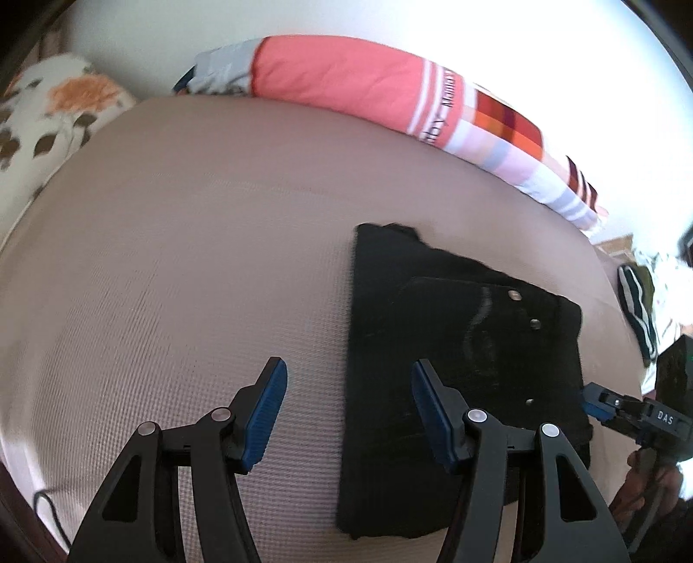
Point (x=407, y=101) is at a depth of 34.9 centimeters.
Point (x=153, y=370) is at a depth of 13.3 centimeters.
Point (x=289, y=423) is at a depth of 14.4 centimeters.
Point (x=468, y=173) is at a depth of 41.0 centimeters.
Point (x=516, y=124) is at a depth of 34.6 centimeters.
